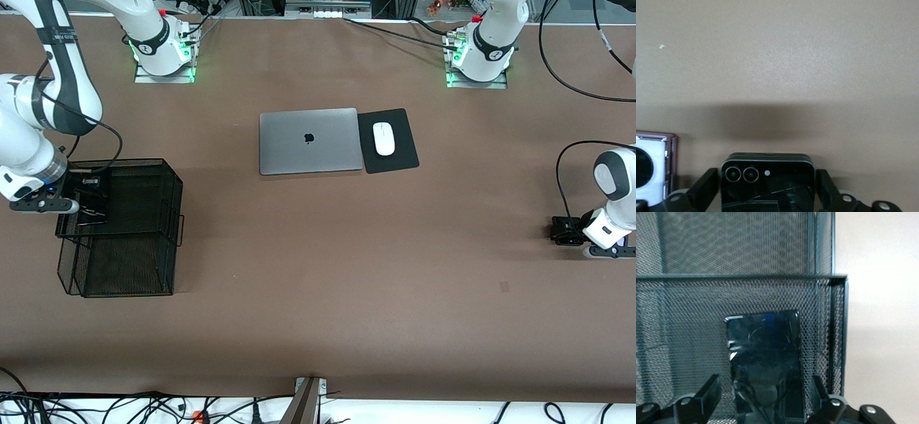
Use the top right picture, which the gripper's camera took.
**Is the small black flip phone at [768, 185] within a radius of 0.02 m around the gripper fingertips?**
nope

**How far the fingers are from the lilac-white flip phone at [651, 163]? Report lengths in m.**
0.094 m

